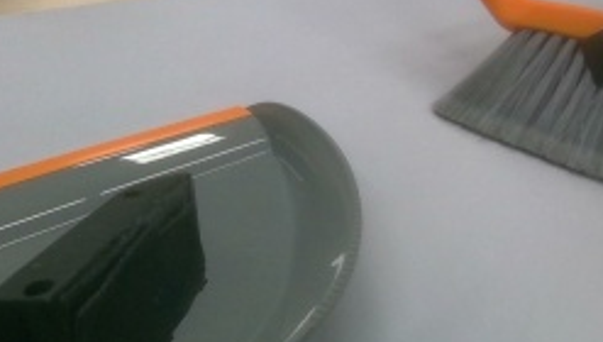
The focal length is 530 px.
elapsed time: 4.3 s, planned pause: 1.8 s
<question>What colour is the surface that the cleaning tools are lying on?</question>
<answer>The surface is a pale grey.</answer>
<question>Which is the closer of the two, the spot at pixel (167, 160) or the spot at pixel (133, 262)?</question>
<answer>the spot at pixel (133, 262)</answer>
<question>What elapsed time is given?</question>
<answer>The elapsed time given is 4.3 s.</answer>
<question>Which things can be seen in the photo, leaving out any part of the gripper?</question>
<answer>A dustpan, a brush and a pale surface.</answer>
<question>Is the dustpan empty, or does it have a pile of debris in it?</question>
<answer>The part of the dustpan in view looks empty.</answer>
